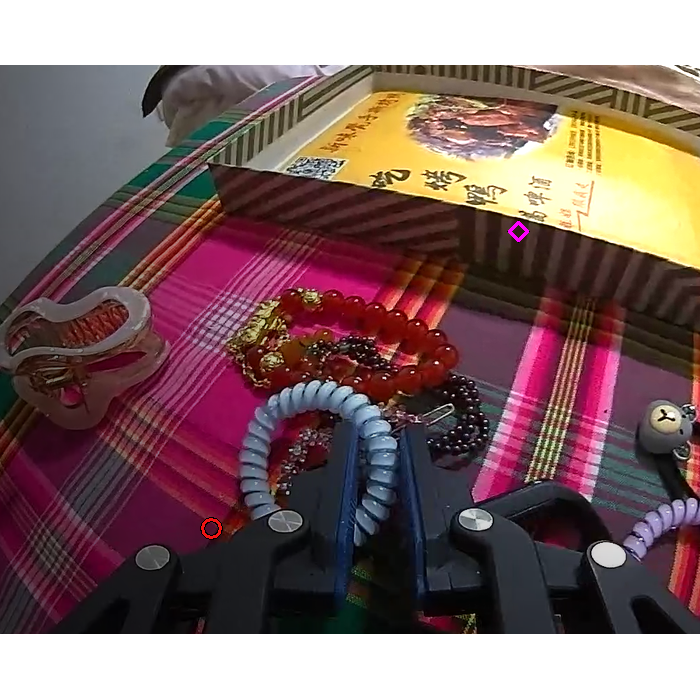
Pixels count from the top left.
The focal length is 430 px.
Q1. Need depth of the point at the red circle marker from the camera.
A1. 0.131 metres.

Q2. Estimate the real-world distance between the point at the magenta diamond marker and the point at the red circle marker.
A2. 0.160 metres.

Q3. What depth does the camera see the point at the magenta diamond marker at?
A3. 0.160 metres.

